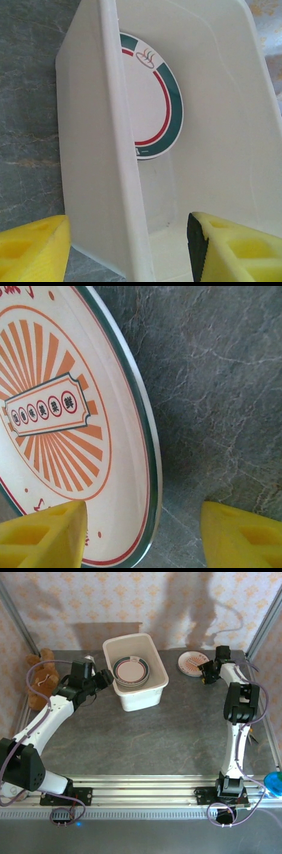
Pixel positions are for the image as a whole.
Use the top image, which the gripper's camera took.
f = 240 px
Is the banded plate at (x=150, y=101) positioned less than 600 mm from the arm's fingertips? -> Yes
